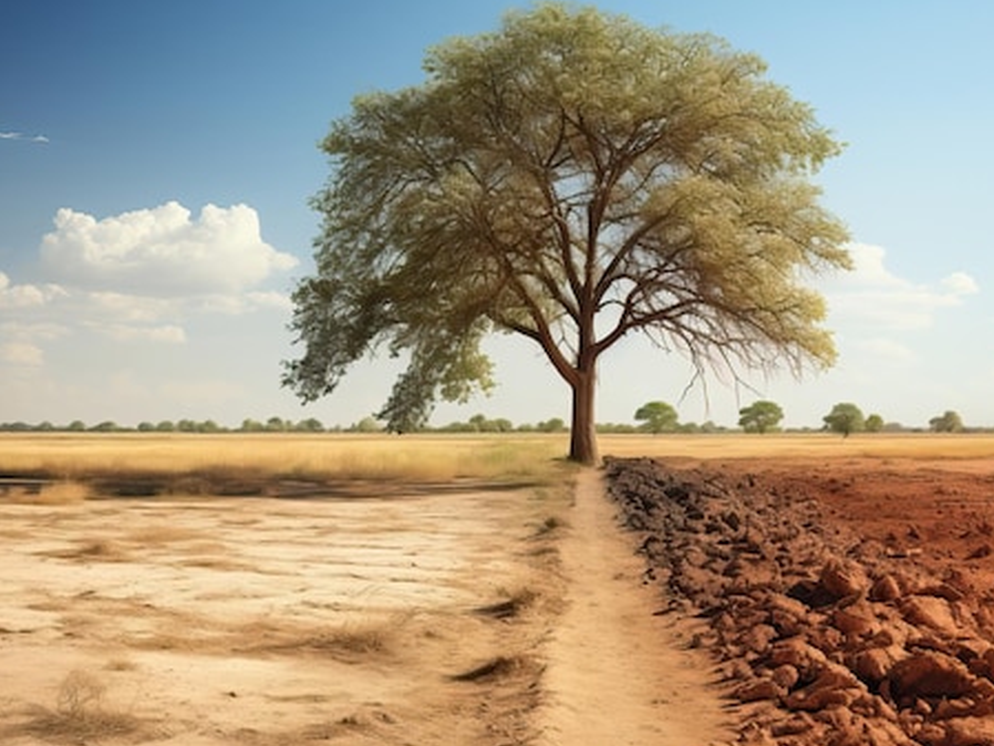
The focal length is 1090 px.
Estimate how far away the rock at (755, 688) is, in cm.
724.6
